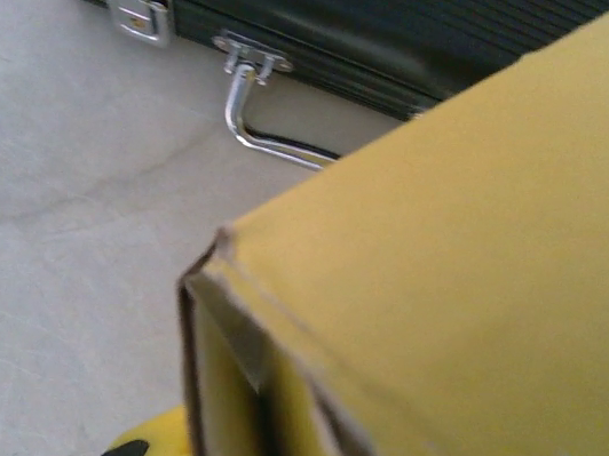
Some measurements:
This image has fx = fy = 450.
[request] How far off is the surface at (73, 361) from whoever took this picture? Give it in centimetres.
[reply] The depth is 19.4 centimetres.
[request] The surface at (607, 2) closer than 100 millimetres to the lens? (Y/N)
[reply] N
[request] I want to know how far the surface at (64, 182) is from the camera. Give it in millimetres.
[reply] Close to 199 millimetres.
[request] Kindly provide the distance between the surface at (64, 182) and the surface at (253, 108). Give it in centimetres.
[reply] About 9.3 centimetres apart.
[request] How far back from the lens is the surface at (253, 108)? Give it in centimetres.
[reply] Maybe 21.8 centimetres.
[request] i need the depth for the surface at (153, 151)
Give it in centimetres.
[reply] About 20.9 centimetres from the camera.
